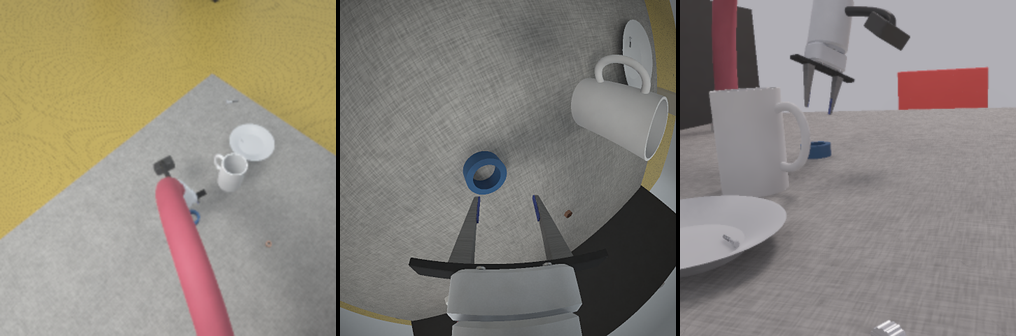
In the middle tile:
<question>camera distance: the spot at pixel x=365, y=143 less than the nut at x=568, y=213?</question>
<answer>yes</answer>
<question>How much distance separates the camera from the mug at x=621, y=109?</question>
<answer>I'd estimate 13.6 centimetres.</answer>
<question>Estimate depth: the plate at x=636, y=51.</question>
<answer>I'd estimate 19.9 centimetres.</answer>
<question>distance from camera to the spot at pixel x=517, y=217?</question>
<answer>Estimated at 27.0 centimetres.</answer>
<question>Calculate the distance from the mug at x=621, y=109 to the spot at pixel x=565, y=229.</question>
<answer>Straight line: 33.1 centimetres.</answer>
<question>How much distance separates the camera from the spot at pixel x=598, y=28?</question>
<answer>Around 15.6 centimetres.</answer>
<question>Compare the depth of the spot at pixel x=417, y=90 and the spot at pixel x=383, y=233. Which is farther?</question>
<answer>Farther: the spot at pixel x=383, y=233</answer>
